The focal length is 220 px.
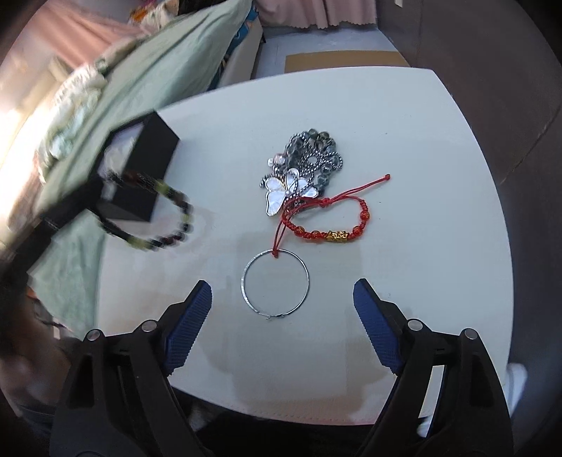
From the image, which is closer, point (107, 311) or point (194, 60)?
point (107, 311)

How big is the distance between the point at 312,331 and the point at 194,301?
0.087m

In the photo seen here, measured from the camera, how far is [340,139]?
183mm

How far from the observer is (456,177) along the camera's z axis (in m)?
0.140

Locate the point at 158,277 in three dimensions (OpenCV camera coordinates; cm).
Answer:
(-12.0, 5.1, 18.2)

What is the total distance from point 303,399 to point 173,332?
0.115m

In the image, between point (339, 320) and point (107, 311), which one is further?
point (107, 311)

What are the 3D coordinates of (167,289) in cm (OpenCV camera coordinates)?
(-10.7, 6.0, 17.6)

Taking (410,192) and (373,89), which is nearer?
(410,192)

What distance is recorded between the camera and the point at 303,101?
211 millimetres

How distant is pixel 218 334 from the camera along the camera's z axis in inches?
5.95

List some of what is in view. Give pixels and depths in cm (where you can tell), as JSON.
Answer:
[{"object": "thin silver hoop", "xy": [276, 280]}, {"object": "box", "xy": [151, 159], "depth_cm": 20.1}, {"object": "gold charm", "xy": [338, 237], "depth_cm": 15.2}, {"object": "bracelet", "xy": [158, 217]}]

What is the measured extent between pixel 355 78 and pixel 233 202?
0.674ft

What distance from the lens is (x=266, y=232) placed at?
0.171m

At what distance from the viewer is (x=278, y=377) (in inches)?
5.09

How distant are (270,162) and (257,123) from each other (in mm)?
63

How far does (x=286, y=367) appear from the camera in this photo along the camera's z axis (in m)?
0.131

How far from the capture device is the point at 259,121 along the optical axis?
0.216 meters
